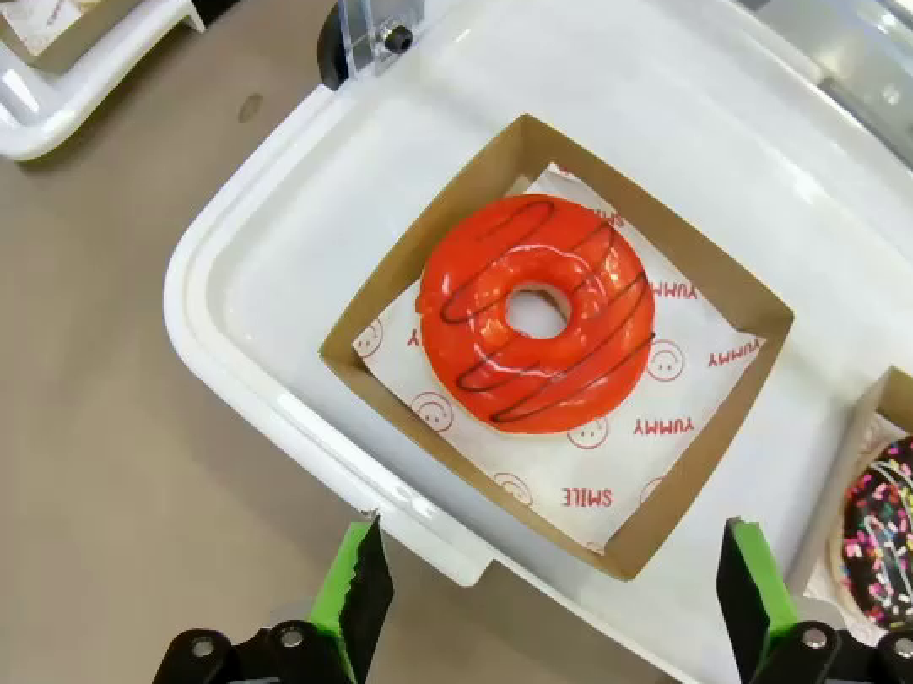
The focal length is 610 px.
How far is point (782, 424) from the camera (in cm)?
26.0
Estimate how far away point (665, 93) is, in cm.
27.9
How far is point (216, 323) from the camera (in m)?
0.220
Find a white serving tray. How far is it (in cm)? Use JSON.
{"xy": [576, 39], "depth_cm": 27.5}
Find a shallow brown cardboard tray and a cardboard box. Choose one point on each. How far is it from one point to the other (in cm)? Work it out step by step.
Shallow brown cardboard tray: pixel (902, 399), depth ≈ 24.9 cm
Cardboard box: pixel (508, 166), depth ≈ 24.4 cm
Offset across the image ≈ 20.5 cm
Depth offset = 24.9 − 24.4 = 0.5 cm
Distance = √(offset across the image² + depth offset²) = √(20.5² + 0.5²) = 20.5 cm
